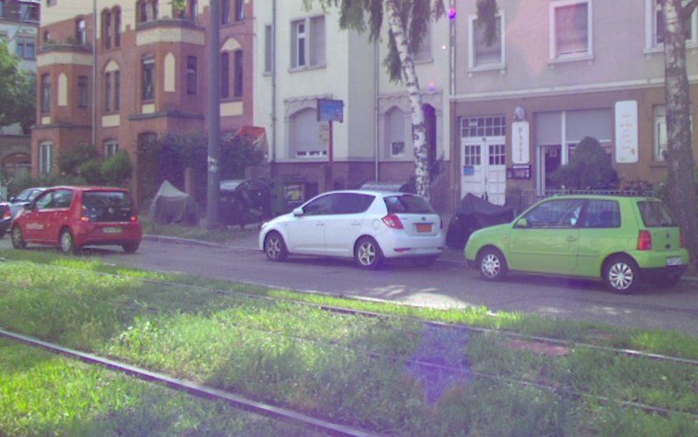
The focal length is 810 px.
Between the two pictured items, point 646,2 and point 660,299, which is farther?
point 646,2

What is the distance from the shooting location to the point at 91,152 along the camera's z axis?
4333cm

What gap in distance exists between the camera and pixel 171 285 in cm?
1186

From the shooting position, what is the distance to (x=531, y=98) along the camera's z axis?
2594 cm

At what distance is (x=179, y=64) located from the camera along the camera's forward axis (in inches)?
1496

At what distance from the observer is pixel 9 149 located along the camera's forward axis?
7692cm

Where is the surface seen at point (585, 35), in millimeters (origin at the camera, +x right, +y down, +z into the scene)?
(7386, -5544, 24654)

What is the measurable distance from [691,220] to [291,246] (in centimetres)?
762

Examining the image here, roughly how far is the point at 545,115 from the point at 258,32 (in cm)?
1503

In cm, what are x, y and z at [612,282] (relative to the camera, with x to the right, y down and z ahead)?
(387, 90, 1181)

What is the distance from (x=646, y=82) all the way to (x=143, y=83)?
2474 centimetres

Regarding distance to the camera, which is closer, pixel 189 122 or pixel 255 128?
pixel 255 128

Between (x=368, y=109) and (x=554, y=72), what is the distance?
25.7ft

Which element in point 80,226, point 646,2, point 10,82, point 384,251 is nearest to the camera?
point 384,251

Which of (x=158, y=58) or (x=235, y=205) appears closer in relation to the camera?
(x=235, y=205)

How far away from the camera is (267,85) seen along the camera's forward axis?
3301cm

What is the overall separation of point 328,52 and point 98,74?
2051 centimetres

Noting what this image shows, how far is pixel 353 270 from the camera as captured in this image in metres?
15.4

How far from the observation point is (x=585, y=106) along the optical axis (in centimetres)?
2454

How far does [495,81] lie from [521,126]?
1.80m

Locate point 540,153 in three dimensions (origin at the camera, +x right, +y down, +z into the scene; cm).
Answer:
(632, -207, 2630)

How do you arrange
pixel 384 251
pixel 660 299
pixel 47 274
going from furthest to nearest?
1. pixel 384 251
2. pixel 47 274
3. pixel 660 299

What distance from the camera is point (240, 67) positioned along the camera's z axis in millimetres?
37368
